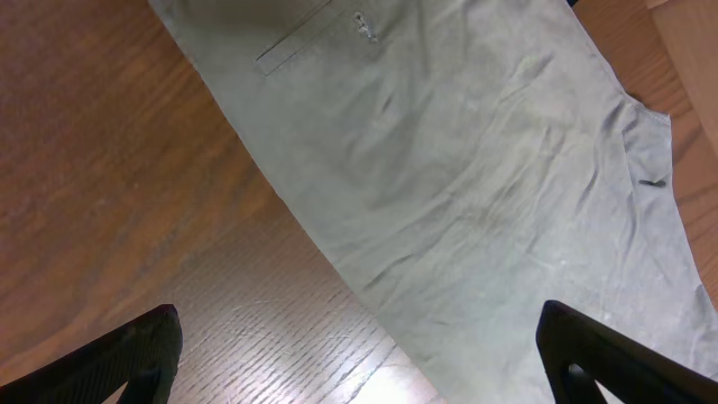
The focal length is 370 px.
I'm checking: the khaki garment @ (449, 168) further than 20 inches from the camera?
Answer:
No
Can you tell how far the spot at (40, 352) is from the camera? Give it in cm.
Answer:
23.6 centimetres
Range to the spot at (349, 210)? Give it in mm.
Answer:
252 millimetres
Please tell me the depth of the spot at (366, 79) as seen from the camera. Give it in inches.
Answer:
9.1 inches
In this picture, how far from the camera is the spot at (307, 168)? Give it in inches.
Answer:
9.5 inches
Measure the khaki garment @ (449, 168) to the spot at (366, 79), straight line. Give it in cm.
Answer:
8.6 centimetres
